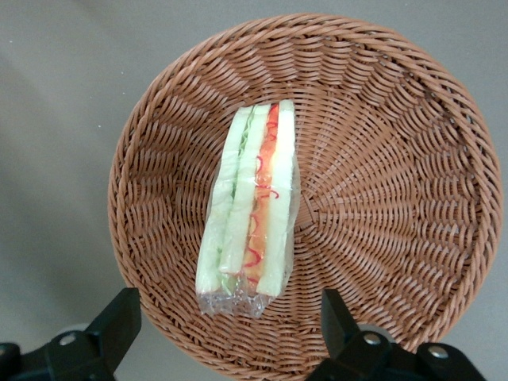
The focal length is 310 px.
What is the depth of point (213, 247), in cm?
17.3
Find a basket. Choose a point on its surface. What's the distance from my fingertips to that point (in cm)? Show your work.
Where the fingertips would meet: at (233, 293), depth ≈ 16.3 cm
Basket: at (381, 199), depth ≈ 25.7 cm
Ahead = object depth - fingertip depth = 25.7 - 16.3 = 9.4 cm
Right of the fingertips ≈ 11.7 cm
Down from the fingertips ≈ -4.8 cm
Straight-line distance = √(ahead² + right² + down²) = √(9.4² + 11.7² + (-4.8)²) = 15.8 cm
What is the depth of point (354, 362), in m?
0.091
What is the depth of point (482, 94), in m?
0.255
